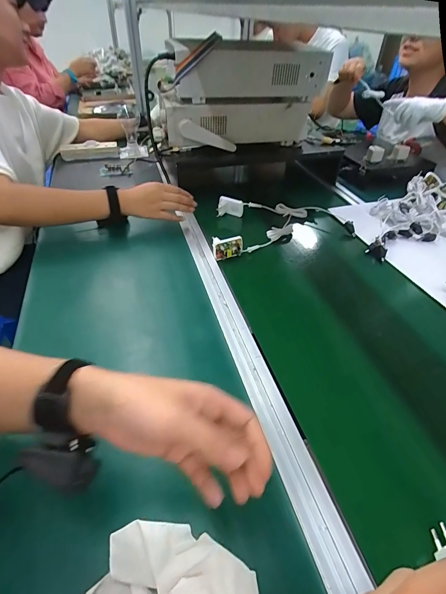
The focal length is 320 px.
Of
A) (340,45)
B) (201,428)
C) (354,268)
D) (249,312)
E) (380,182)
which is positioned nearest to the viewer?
(201,428)

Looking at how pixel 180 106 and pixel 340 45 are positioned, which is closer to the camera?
pixel 180 106

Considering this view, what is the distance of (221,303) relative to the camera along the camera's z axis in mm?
545

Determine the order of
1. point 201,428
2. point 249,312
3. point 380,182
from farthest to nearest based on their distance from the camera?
point 380,182
point 249,312
point 201,428

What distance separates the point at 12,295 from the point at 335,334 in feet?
2.850

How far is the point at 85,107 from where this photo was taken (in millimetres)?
1689

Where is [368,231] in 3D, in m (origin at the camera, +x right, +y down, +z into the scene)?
(0.328, -0.148, 0.729)

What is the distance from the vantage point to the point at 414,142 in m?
1.083

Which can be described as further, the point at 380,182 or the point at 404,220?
the point at 380,182

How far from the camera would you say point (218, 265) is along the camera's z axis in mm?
640

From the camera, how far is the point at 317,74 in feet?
2.636

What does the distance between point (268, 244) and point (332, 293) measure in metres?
0.204

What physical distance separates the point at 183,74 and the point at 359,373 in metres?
0.828

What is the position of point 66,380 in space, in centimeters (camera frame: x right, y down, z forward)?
(-13.1, 7.0, 27.1)

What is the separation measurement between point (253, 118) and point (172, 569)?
88.0 centimetres

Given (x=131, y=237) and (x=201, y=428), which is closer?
(x=201, y=428)

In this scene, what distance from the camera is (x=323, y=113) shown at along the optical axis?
159.8cm

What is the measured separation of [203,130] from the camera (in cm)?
77.1

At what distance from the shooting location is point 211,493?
0.250 meters

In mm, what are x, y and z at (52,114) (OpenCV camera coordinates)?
(-533, -570, 1010)

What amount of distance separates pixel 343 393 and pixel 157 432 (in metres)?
0.708

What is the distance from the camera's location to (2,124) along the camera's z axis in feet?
2.496

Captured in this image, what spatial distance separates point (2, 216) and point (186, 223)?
36.0 cm
